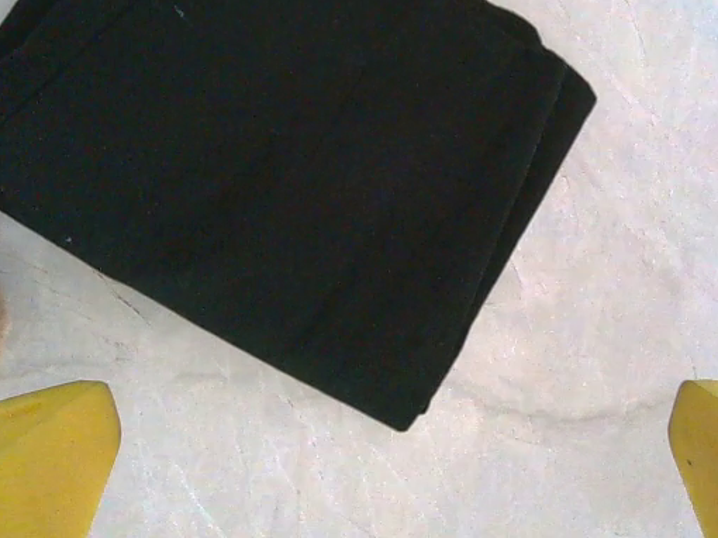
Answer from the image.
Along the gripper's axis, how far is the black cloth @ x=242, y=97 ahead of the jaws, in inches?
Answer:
5.6 in
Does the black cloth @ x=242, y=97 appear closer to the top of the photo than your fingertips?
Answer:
yes
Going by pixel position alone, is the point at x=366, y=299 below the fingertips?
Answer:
no
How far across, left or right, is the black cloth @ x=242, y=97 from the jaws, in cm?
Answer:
left by 5.7 cm
